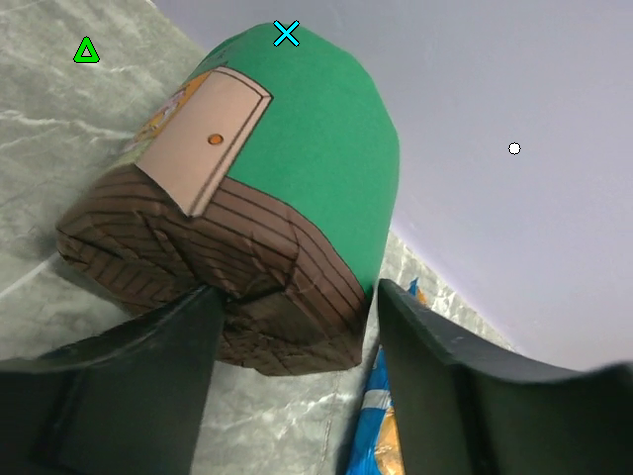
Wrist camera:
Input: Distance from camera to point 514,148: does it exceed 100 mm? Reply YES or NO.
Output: YES.
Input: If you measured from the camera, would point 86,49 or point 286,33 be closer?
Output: Point 286,33.
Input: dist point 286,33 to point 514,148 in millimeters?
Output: Around 195 mm.
